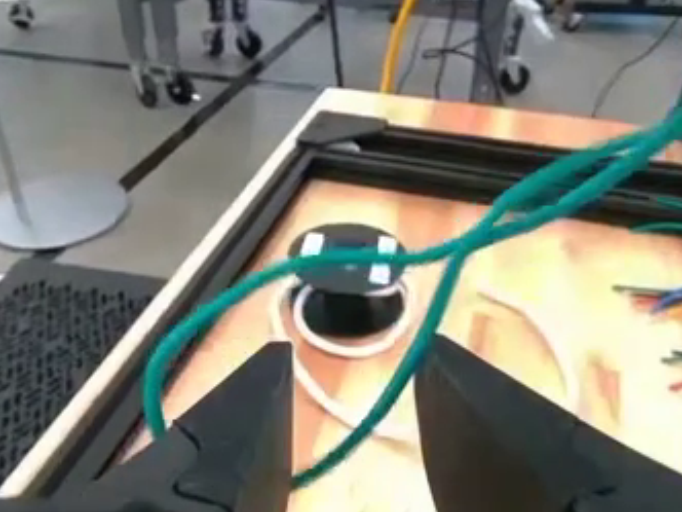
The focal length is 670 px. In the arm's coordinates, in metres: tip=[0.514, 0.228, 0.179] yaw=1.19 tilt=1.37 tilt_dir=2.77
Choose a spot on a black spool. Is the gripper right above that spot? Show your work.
Black spool: pixel (352, 309)
Spot straight below the gripper: below the image
Error right in the image ≈ 0.014 m
Error up in the image ≈ 0.230 m
Image right, in the arm's axes = (cos(yaw), sin(yaw)) = (cos(1.19), sin(1.19)) = (0.372, 0.928)
Image up, in the arm's axes = (-sin(yaw), cos(yaw)) = (-0.928, 0.372)
Move = error right × image right + error up × image up = 0.014 × (0.372, 0.928) + 0.230 × (-0.928, 0.372) = (-0.208, 0.099) m
New position = tip + move = (0.514, 0.228) + (-0.208, 0.099) = (0.306, 0.327) m
Length of the move = √((-0.208)² + 0.099²) = 0.230 m
Lined up (within 0.02 m)? 0.230 ≥ 0.02, so no
